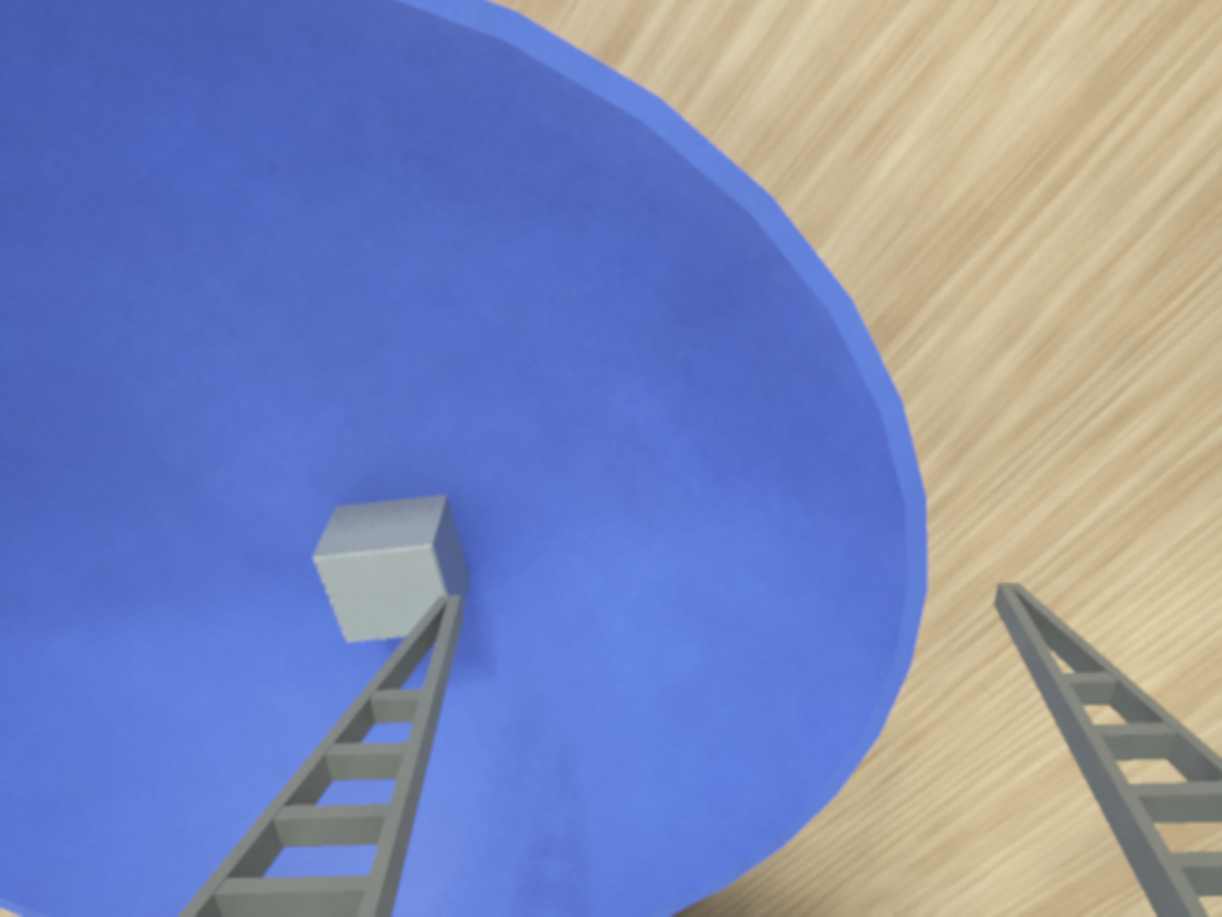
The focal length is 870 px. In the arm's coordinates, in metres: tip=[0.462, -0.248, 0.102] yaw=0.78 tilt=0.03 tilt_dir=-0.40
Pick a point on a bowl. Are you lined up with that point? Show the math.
Bowl: at (398, 325)
Spot straight below the gripper: (709, 469)
Offset right in the picture ~ -0.055 m
Offset up in the picture ~ 0.024 m
Picture right, in the arm's axes = (cos(yaw), sin(yaw)) = (cos(0.78), sin(0.78)) = (0.711, 0.703)
Picture up, in the arm's axes = (-sin(yaw), cos(yaw)) = (-0.703, 0.711)
Move = offset right * picture right + offset up * picture up = -0.055 * (0.711, 0.703) + 0.024 * (-0.703, 0.711) = (-0.056, -0.022) m
New position = tip + move = (0.462, -0.248) + (-0.056, -0.022) = (0.406, -0.270) m
Distance to move = sqrt((-0.056)**2 + (-0.022)**2) = 0.060 m
Lined up (within 0.02 m)? 0.060 >= 0.02, so no
